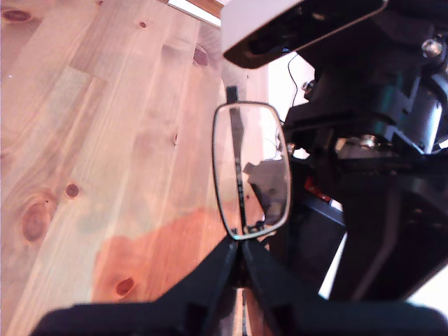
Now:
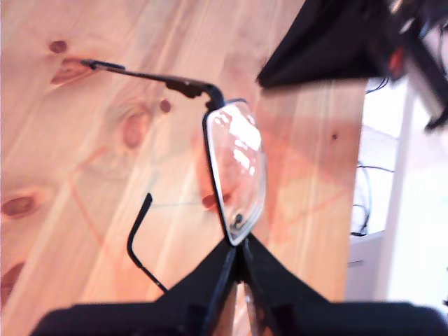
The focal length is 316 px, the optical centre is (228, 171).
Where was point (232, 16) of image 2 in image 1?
[141, 98]
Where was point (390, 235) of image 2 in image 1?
hidden
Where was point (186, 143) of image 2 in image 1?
[96, 227]
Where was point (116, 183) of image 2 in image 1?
[14, 282]
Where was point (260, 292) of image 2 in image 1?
on the gripper
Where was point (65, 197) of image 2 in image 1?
out of view
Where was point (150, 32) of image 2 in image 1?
[55, 117]
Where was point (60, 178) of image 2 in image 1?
out of view
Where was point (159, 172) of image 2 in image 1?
[66, 263]
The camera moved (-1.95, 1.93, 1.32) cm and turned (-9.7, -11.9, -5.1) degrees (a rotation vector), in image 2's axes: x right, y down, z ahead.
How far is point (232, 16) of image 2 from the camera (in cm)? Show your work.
Same point in image 1: (141, 98)
Lens distortion: small
Without the rotation = (141, 98) rotated by (9.7, 11.9, 5.1) degrees = (215, 37)
Parallax in y = 37 − 16 = 21 px
Pixels from centre = 37 − 171 = -134 px
Depth = (focal length × move down − pixels from centre × move ahead) ÷ parallax = (316 × 1.93 − (-134) × 1.32) ÷ 21 = (609.88 − (-176.88)) ÷ 21 = 786.76 ÷ 21 = 37.5 cm
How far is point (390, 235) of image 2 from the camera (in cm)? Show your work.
Same point in image 1: hidden, so can't triangulate
Depth by eye ≈ 33.9 cm
